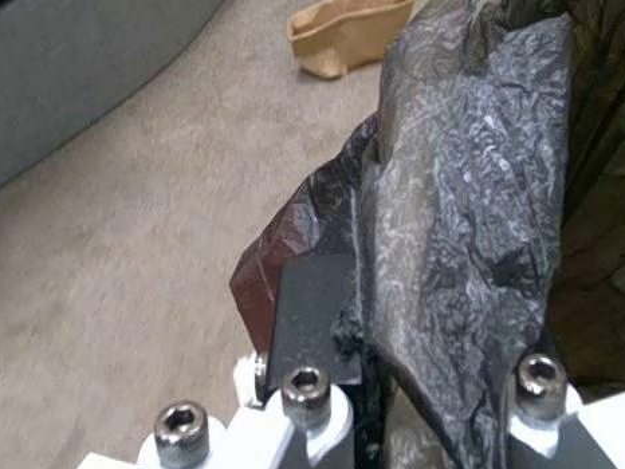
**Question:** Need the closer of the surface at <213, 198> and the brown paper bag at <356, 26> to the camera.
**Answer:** surface at <213, 198>

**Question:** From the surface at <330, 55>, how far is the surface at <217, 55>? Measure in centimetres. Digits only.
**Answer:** 17.5

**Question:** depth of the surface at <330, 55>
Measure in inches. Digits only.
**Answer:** 36.6

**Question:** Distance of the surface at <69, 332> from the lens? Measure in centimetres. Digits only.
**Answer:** 66.0

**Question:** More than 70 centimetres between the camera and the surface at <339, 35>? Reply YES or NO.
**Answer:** YES

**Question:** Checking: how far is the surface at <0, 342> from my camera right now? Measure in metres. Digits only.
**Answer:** 0.661

